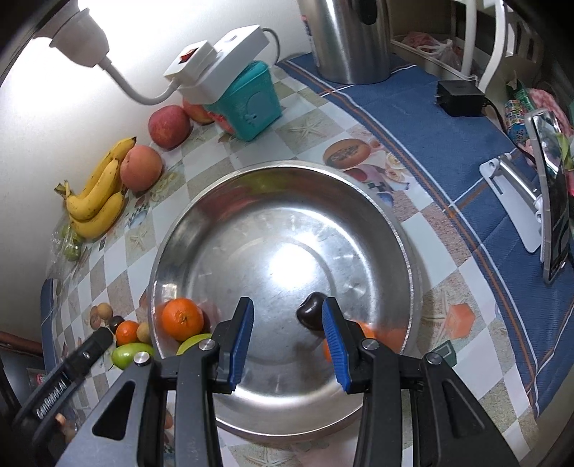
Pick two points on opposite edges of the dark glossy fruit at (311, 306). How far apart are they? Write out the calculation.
Real span ≈ 2.9 cm
Edges: (308, 329), (314, 291)
Span in the image = √((314 - 308)² + (329 - 291)²) = 38 px
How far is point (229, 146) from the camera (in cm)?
26.3
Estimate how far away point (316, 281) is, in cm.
17.9
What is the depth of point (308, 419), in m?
0.126
